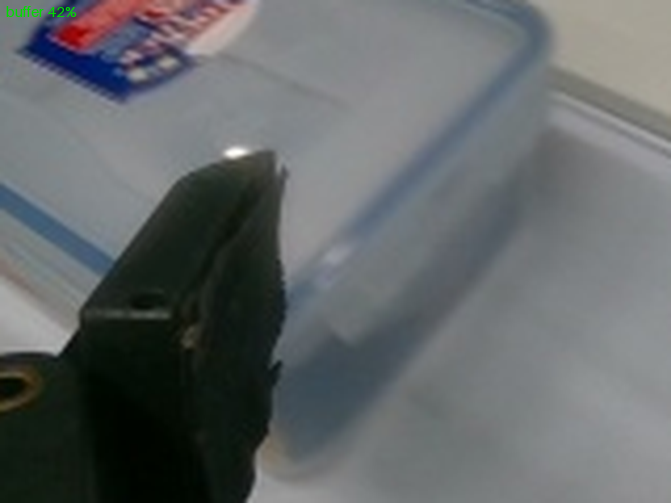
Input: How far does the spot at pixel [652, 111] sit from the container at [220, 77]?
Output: 13.5 cm
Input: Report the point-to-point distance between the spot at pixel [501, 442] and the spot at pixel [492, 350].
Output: 2.7 cm
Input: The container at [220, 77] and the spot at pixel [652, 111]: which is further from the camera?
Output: The spot at pixel [652, 111]
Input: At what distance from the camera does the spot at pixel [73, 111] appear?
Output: 21.9 cm
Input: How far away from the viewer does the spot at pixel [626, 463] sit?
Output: 21.6 cm
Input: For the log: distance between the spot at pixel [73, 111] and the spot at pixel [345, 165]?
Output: 7.0 cm
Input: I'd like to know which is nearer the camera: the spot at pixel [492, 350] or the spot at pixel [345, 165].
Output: The spot at pixel [345, 165]
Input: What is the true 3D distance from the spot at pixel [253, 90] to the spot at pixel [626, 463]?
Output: 12.5 cm
